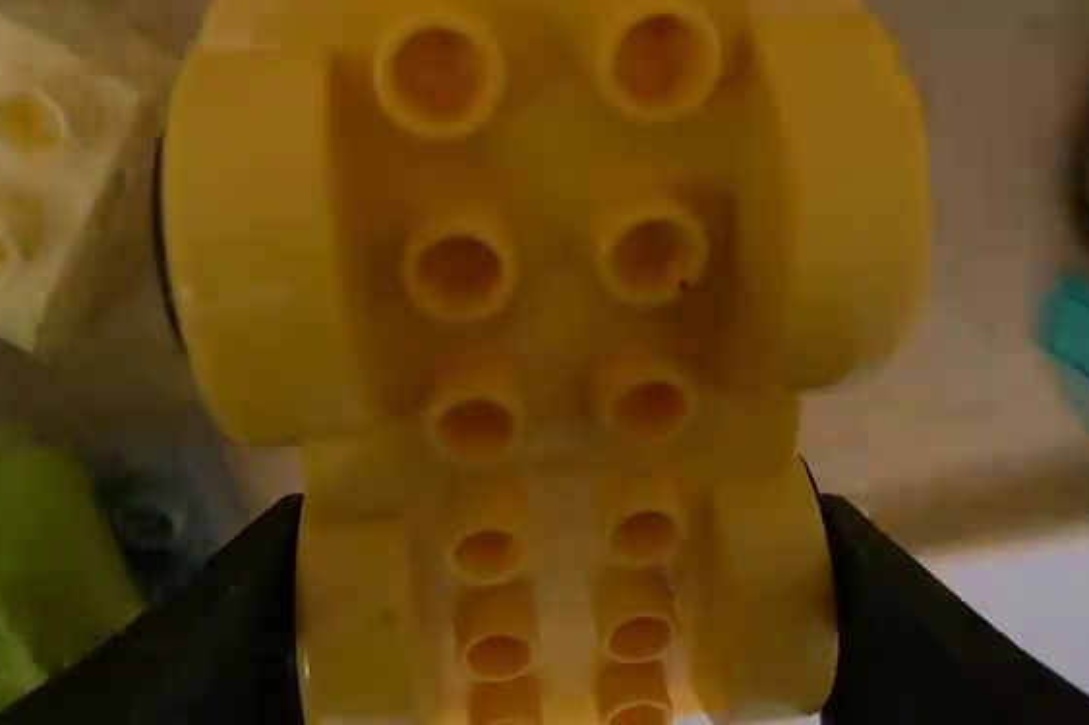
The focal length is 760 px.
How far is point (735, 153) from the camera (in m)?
0.065
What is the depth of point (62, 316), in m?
0.098
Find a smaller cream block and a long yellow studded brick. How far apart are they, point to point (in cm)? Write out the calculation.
Smaller cream block: at (72, 203), depth: about 8.7 cm
Long yellow studded brick: at (548, 167), depth: about 6.4 cm
Offset in the image plane: about 5.5 cm
Depth offset = 8.7 - 6.4 = 2.3 cm
Total distance = sqrt(offset in the image plane^2 + depth offset^2) = sqrt(5.5^2 + 2.3^2) = 6.0 cm
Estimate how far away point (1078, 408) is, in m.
0.130
